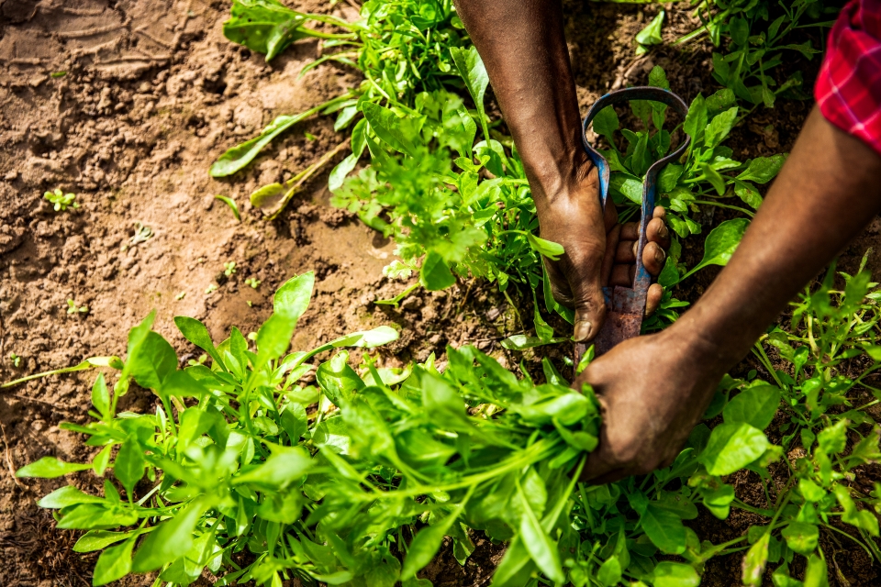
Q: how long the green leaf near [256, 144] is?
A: Somewhere around 142 mm.
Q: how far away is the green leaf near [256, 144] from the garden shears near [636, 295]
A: I'd say 417 mm.
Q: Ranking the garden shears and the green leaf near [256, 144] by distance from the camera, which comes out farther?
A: That would be the green leaf.
